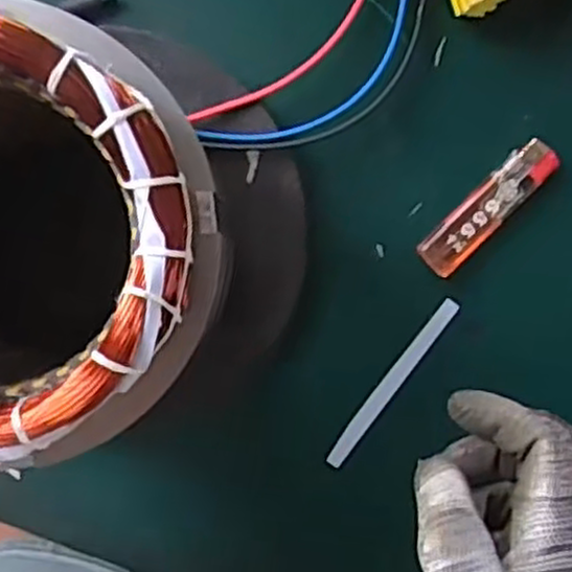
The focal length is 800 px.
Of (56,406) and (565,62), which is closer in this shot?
(56,406)

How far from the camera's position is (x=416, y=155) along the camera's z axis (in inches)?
16.81

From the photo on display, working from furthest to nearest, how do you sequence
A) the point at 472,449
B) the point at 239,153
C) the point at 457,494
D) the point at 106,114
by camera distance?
the point at 239,153, the point at 472,449, the point at 457,494, the point at 106,114

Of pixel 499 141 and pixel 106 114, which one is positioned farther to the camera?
pixel 499 141

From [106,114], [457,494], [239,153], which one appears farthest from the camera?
[239,153]

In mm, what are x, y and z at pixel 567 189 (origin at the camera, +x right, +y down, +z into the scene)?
(151, -52, 424)

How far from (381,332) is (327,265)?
0.047 metres

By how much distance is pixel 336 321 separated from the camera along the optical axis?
42.4cm

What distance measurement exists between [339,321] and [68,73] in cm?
21.9

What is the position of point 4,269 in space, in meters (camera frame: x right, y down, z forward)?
(-0.139, -0.008, 0.405)

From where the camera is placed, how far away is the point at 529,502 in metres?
0.283

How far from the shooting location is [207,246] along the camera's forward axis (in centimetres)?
27.8

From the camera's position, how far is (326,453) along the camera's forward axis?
1.396ft

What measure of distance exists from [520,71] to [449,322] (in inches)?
5.43

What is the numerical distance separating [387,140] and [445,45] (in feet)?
0.188

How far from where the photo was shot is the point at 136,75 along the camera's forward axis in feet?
0.889

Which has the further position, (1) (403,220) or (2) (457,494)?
(1) (403,220)

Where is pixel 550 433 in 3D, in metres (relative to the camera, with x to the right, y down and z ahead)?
(0.099, 0.055, 0.292)

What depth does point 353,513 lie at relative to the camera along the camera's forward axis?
0.424 metres

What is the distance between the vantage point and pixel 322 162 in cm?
41.0

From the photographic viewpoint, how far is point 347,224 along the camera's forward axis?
0.418 m

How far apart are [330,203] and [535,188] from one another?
0.354 feet
